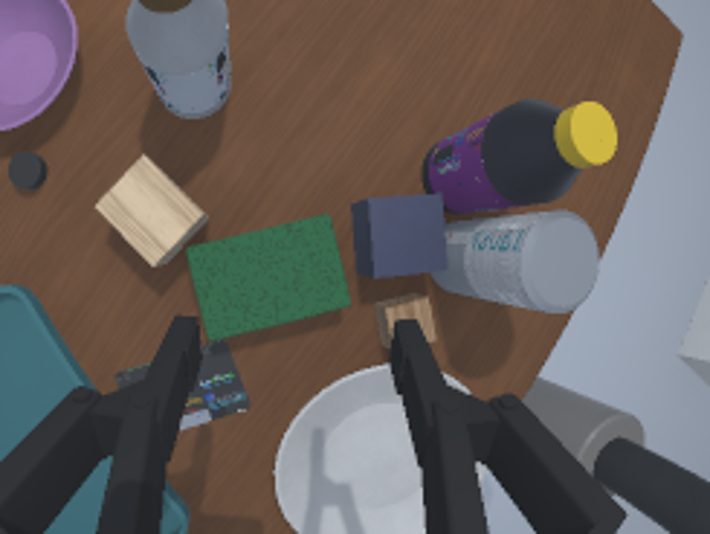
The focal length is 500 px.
The real-world distance between the block @ (152, 213) and the cube @ (398, 236) is approximately 14.9 cm.
The distance between the lens and the bottle @ (181, 30) is 19.3 cm.
As for the block @ (152, 213) and the card @ (213, 390), the farther away is the card.
In terms of distance to the camera, between the can @ (523, 259) and the sponge @ (268, 277) the larger belongs to the sponge.
